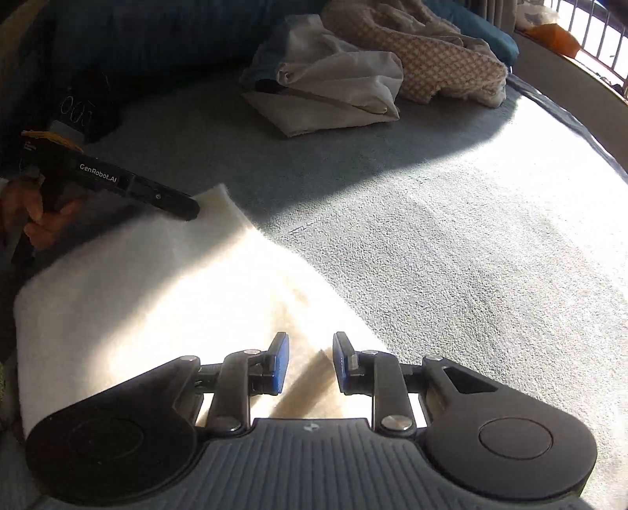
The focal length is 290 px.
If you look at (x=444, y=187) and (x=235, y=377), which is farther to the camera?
(x=444, y=187)

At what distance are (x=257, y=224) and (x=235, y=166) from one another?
9.9cm

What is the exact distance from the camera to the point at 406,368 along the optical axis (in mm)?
89

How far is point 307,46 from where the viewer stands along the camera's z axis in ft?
1.127

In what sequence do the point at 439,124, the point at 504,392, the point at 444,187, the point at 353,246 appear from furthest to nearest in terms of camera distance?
the point at 439,124 > the point at 444,187 > the point at 353,246 > the point at 504,392

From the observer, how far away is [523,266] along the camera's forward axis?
0.227 metres

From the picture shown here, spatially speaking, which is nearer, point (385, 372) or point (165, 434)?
point (165, 434)

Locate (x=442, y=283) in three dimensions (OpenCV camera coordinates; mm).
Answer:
(106, 11, 221)

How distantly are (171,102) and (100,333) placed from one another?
460 mm

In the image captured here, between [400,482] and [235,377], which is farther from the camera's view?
[235,377]

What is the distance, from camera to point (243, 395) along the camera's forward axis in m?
0.068

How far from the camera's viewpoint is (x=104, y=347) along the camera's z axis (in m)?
0.161

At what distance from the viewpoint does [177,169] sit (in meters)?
0.314

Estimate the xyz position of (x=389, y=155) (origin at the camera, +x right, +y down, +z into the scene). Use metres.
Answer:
(0.089, -0.131, 0.313)

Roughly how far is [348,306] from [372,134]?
0.788 ft

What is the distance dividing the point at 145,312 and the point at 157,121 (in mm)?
384

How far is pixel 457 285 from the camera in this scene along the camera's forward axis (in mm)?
219

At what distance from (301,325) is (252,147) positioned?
0.810ft

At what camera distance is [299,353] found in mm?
164

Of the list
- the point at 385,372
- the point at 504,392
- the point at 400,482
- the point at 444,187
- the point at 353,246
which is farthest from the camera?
the point at 444,187

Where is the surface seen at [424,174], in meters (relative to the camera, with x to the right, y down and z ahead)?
(0.124, -0.105, 0.295)

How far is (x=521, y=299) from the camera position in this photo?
0.685 feet

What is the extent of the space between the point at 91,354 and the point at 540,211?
462mm
